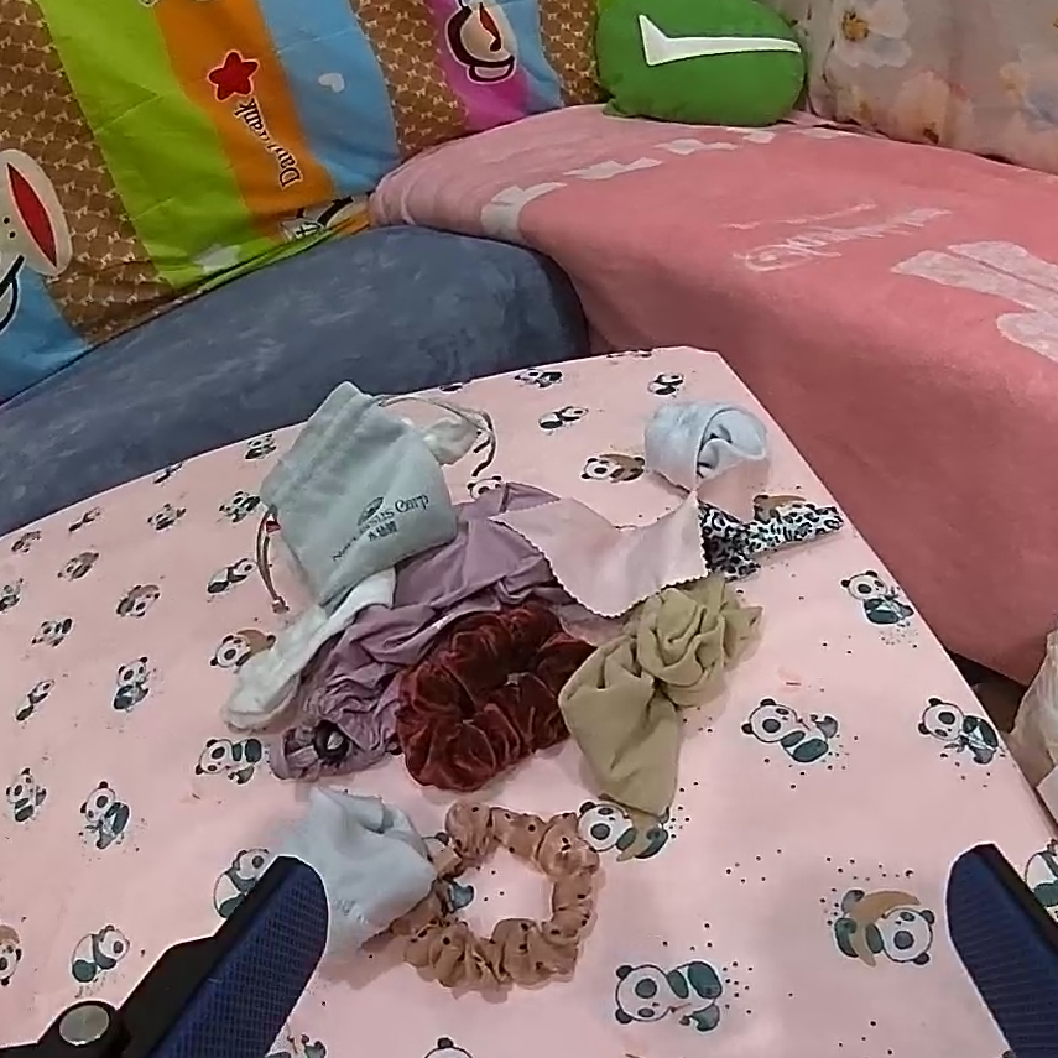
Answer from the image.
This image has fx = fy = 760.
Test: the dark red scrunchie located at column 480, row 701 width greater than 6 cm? Yes.
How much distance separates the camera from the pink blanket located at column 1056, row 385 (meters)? 0.404 m.
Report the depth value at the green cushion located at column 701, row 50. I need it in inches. 37.6 in.
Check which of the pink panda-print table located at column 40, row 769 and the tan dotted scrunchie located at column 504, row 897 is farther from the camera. The pink panda-print table.
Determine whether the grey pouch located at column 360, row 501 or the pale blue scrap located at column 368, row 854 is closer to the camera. The pale blue scrap.
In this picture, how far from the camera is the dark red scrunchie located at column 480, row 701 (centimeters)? 28.8 cm.
